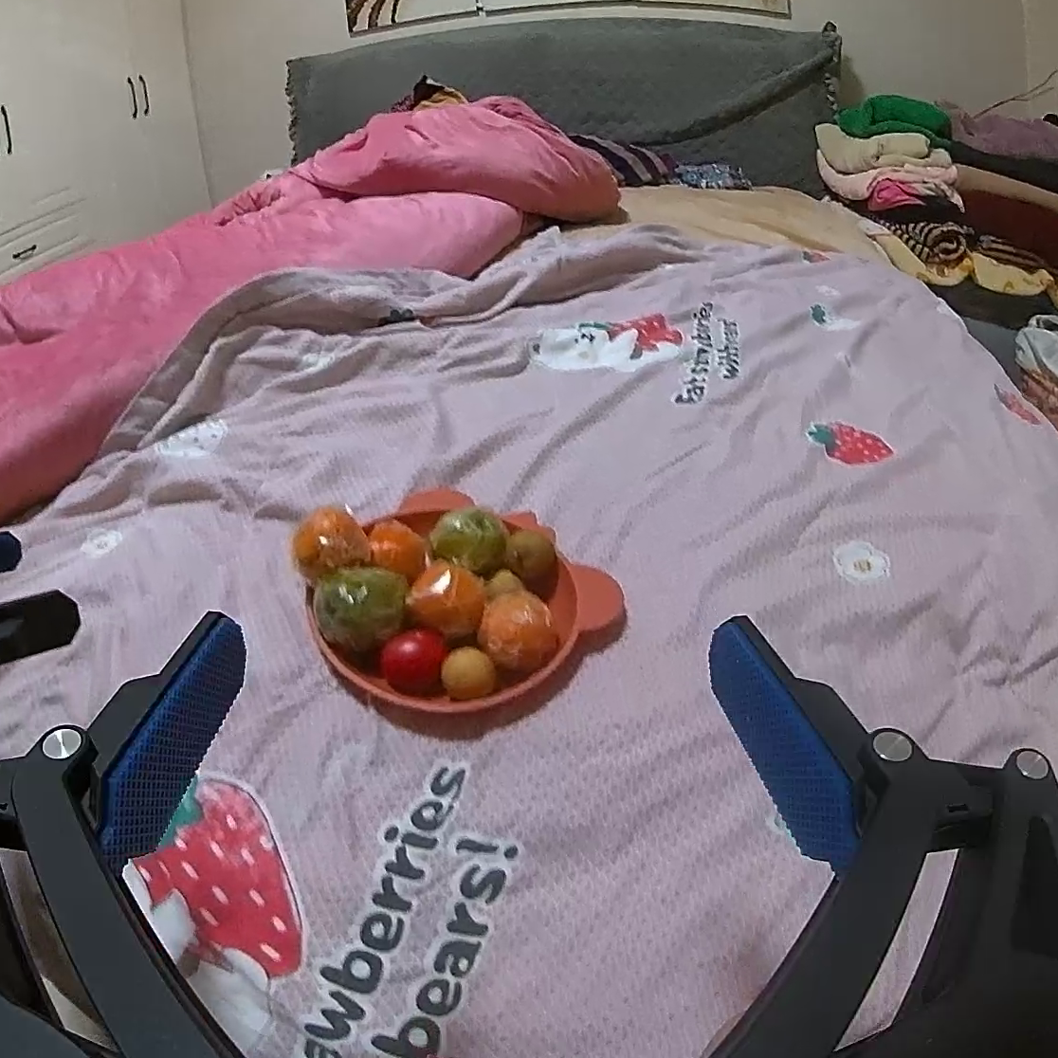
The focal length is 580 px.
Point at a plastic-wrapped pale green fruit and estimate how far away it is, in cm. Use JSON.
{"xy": [469, 536], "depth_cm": 30.6}
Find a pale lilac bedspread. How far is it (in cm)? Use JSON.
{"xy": [779, 437], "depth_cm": 39.5}
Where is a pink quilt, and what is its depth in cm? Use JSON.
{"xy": [0, 390], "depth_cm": 40.9}
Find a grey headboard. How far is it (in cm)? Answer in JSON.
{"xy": [706, 90], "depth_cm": 158.0}
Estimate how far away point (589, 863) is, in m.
0.186
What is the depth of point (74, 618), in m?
0.149
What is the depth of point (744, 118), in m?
1.571
